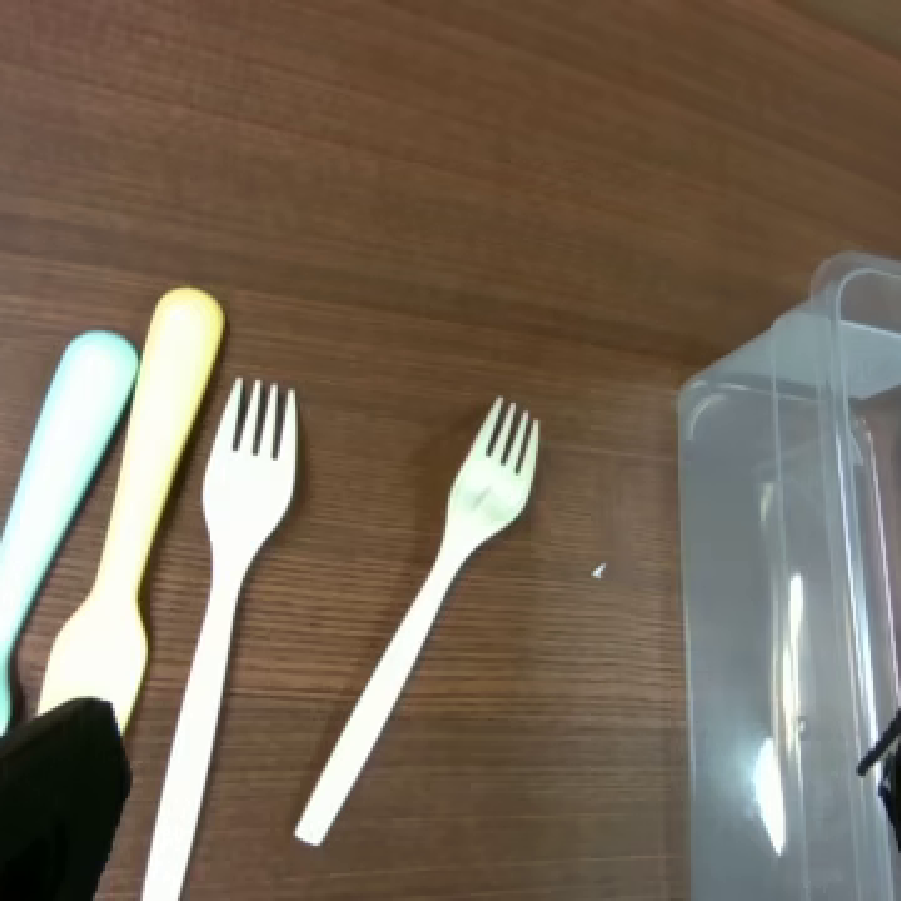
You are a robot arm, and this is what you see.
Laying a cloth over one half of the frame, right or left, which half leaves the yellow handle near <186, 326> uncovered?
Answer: right
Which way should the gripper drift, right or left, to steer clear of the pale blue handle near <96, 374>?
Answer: right
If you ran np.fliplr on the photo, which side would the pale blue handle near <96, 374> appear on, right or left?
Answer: right
